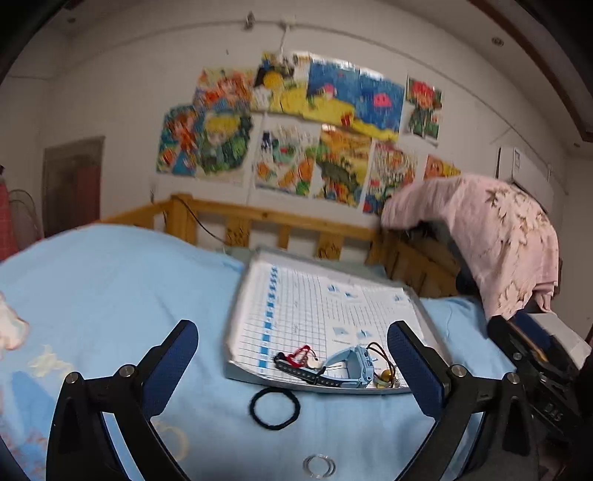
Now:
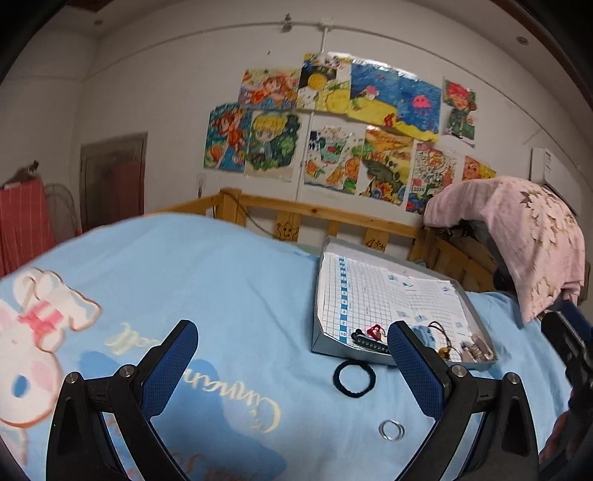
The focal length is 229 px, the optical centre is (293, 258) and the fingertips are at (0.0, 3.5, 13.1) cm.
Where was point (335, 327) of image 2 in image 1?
[254, 349]
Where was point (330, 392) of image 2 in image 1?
[245, 424]
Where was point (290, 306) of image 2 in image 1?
[203, 326]
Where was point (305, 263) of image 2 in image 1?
[230, 276]
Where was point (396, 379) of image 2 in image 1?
[327, 408]
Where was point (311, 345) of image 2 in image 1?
[224, 370]
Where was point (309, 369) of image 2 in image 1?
[221, 398]
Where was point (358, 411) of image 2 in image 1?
[278, 445]
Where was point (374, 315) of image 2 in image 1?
[304, 334]
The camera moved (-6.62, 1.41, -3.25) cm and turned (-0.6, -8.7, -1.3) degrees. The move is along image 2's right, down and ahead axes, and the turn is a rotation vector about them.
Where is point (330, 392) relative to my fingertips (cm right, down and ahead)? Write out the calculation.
Same point in image 1: (245, 424)
Lens distortion: too large to triangulate
Estimated depth ≈ 22.2 cm
Right of the camera ≈ 4.2 cm
Down from the camera ≈ 15.0 cm
From the fingertips = (right, down, depth) - fingertips = (4.2, 15.0, 22.2) - (0.0, 3.5, 13.1) = (4.2, 11.5, 9.1) cm
Between the fingers? no
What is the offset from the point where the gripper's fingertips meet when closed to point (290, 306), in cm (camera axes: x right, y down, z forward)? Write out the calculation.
Same point in image 1: (203, 326)
Lens distortion: too large to triangulate
Estimated depth ≈ 30.2 cm
Right of the camera ≈ -0.4 cm
Down from the camera ≈ 6.5 cm
From the fingertips = (right, down, depth) - fingertips = (-0.4, 6.5, 30.2) - (0.0, 3.5, 13.1) = (-0.4, 3.0, 17.1) cm
Between the fingers? no
